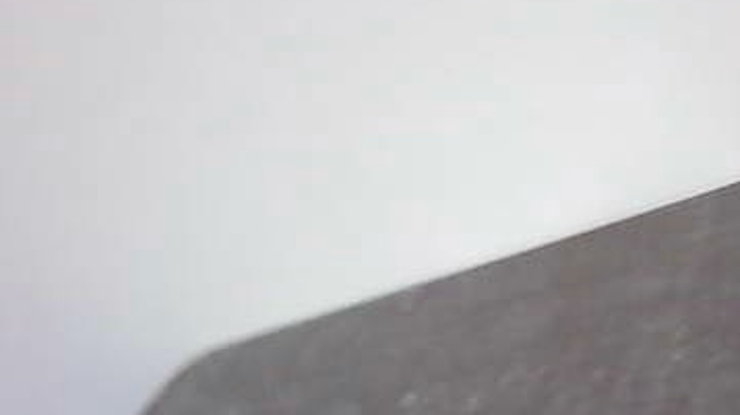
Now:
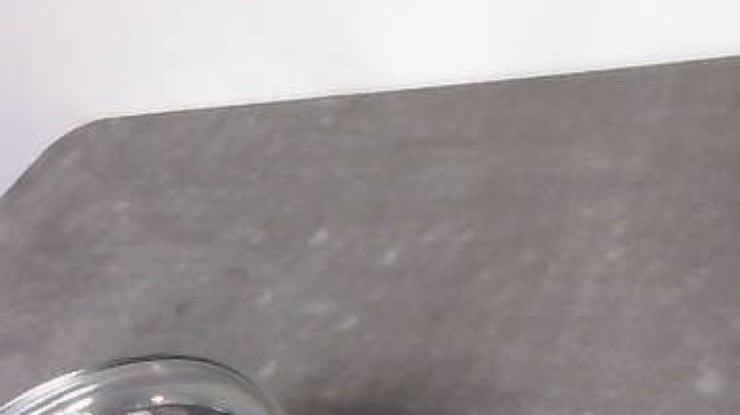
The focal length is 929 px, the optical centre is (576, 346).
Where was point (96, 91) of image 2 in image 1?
[207, 323]
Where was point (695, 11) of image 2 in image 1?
[719, 140]
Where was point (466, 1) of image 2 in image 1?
[514, 175]
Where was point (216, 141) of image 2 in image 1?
[312, 343]
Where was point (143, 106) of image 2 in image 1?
[248, 328]
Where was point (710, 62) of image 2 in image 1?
out of view
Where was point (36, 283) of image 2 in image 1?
out of view
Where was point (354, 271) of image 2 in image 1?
out of view
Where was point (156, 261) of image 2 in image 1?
out of view
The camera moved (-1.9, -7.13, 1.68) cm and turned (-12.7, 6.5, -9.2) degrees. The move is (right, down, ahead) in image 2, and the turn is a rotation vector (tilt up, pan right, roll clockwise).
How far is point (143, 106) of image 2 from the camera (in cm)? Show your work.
In image 1: (248, 328)
Lens distortion: small
Without the rotation = (248, 328) rotated by (12.7, -6.5, 9.2) degrees = (134, 45)
Shift in y = 45 - 106 = -61 px
Pixels from centre = 45 - 346 = -301 px
Depth = (focal length * move down - pixels from centre * move ahead) / shift = (929 * (-7.13) - (-301) * 1.68) / (-61) = (-6623.77 - (-505.68)) / (-61) = -6118.09 / (-61) = 100.3 cm
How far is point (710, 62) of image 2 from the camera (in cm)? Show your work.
In image 1: out of view, so can't triangulate
Depth by eye ≈ 76.1 cm
